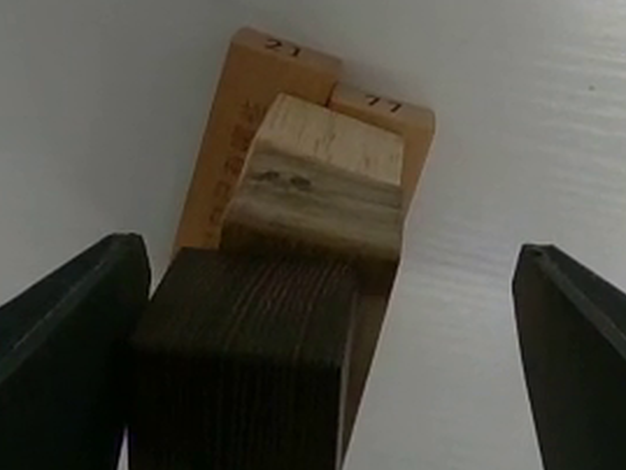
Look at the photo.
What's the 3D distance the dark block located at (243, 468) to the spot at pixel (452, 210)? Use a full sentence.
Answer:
The vector from the dark block located at (243, 468) to the spot at pixel (452, 210) has a length of 10.8 centimeters.
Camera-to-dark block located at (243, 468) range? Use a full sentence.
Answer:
The dark block located at (243, 468) is at a depth of 13.2 centimeters.
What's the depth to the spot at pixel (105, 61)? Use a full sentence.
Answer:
The depth of the spot at pixel (105, 61) is 21.9 centimeters.
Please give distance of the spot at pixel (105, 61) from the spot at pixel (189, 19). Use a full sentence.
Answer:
Measured point to point, the spot at pixel (105, 61) and the spot at pixel (189, 19) are 2.4 centimeters apart.
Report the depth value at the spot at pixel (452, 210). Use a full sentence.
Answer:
From the viewpoint of this photo, the spot at pixel (452, 210) is 22.4 centimeters away.
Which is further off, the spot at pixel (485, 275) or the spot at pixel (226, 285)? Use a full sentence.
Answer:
Of the two, the spot at pixel (485, 275) and the spot at pixel (226, 285), the farther is the spot at pixel (485, 275).
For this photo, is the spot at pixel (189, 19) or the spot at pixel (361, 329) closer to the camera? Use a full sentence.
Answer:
From the camera's viewpoint, the closer of the spot at pixel (189, 19) and the spot at pixel (361, 329) is the spot at pixel (361, 329).
